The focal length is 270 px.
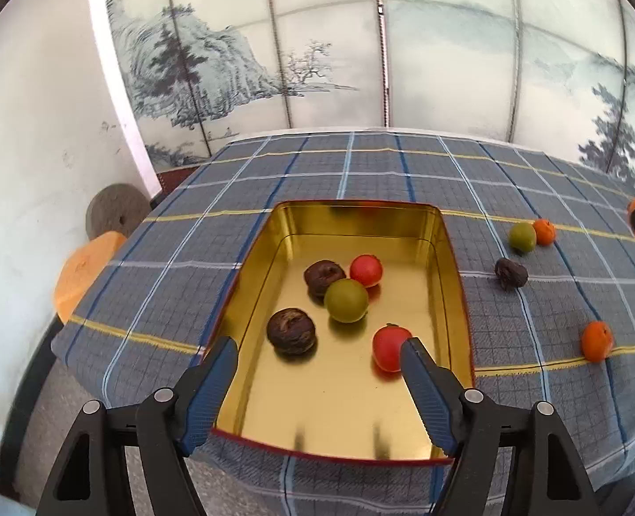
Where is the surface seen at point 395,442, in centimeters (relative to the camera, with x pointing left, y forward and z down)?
(-5.4, 15.2, 12.7)

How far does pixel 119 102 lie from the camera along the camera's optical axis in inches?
43.90

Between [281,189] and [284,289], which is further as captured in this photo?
[281,189]

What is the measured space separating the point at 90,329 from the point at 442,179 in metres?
0.563

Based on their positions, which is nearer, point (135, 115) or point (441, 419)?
point (441, 419)

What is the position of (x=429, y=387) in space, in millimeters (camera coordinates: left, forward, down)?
(-38, 79, 43)

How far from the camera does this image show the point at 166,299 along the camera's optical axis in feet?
0.896

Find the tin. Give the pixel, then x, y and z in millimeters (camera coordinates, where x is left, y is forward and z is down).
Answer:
(342, 415), at (-18, 172, 113)

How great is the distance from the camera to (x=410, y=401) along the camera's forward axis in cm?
17.2

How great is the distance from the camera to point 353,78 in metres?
0.858

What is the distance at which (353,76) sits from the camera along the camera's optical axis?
847 mm

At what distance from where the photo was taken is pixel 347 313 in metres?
0.212

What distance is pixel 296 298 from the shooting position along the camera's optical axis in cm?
25.7

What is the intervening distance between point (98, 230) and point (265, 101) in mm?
1112

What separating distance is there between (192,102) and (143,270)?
1.239 m

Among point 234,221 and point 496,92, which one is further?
point 496,92

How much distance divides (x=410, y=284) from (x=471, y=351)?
0.375ft

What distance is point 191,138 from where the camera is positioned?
4.265ft
